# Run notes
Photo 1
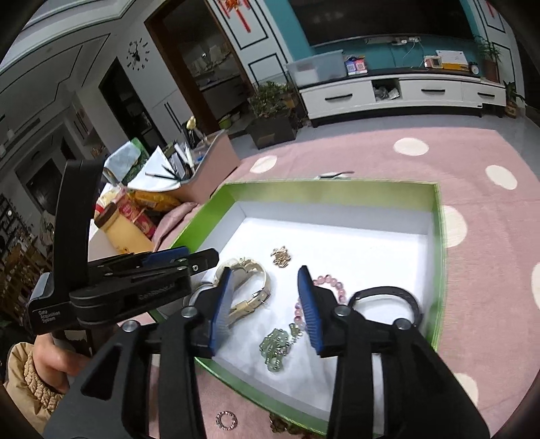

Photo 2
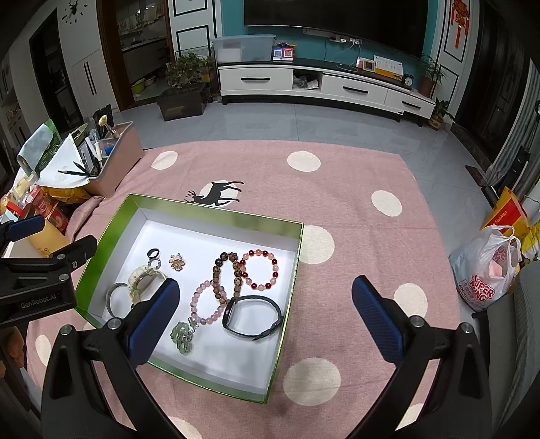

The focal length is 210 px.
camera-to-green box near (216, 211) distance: 26.3 cm.
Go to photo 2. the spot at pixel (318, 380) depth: 19.4 cm.
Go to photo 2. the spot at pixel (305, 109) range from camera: 155.0 cm.
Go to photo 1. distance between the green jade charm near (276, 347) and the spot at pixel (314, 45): 202.0 cm.
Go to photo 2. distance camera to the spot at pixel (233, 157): 44.0 cm.
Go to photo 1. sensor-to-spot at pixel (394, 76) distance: 107.6 cm.
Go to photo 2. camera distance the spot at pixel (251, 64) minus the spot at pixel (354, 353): 106.6 cm.
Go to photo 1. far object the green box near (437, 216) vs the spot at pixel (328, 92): The spot at pixel (328, 92).
